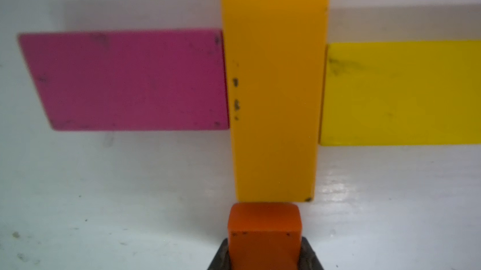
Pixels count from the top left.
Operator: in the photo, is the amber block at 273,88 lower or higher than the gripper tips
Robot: The amber block at 273,88 is higher in the photo.
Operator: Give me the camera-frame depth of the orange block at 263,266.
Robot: The depth of the orange block at 263,266 is 3.2 in.
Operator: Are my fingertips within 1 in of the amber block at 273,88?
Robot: Nope
